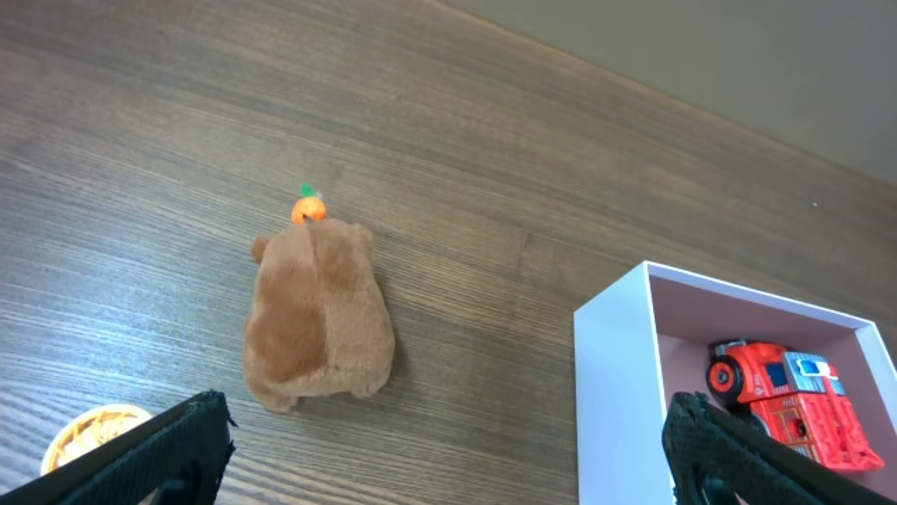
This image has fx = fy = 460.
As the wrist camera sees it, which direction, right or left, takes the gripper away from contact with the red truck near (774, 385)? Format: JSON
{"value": "left"}
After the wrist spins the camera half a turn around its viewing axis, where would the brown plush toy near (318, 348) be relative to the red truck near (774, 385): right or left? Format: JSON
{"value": "right"}
